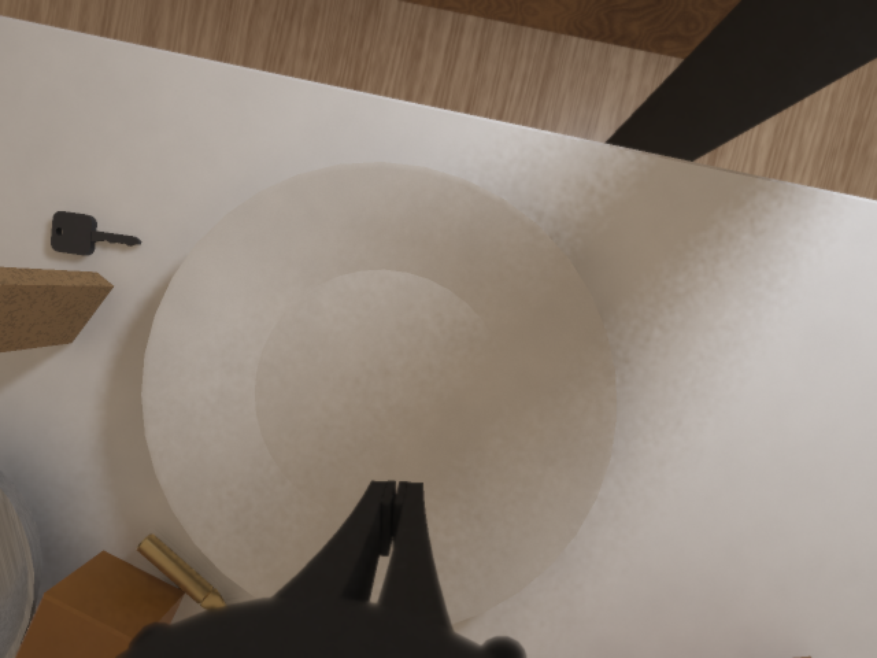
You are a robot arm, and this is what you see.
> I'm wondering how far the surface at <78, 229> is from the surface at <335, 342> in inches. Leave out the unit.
5.8
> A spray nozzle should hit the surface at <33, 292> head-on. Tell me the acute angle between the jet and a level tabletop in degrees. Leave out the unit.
0
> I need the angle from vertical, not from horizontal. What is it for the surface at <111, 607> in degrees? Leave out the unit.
0
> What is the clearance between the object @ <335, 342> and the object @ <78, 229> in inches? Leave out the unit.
1.5
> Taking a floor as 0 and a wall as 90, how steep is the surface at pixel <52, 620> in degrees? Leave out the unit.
0
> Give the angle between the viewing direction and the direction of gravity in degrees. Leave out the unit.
5
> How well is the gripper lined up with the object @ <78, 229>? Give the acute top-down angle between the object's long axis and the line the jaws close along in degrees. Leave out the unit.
6
